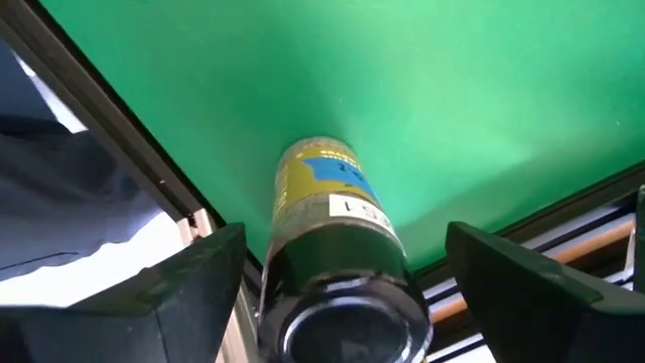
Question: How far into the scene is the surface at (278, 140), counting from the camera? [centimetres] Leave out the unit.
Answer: 16.2

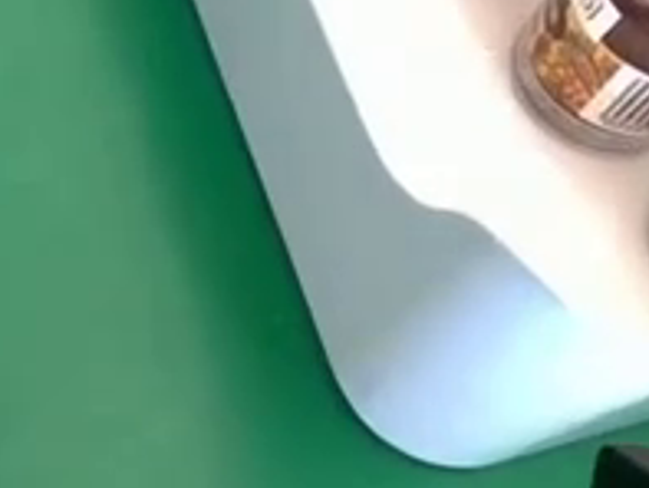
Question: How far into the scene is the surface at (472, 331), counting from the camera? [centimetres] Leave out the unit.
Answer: 16.3

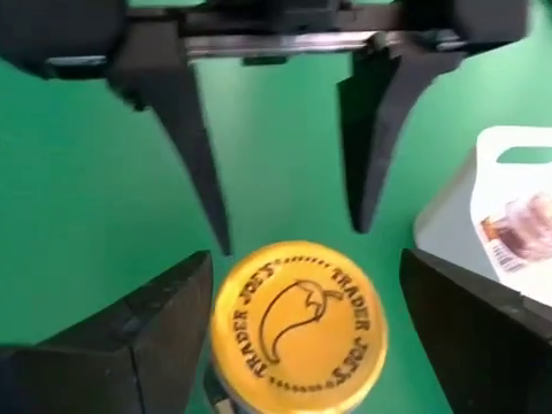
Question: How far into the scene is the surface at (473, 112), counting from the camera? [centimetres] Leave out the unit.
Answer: 35.7

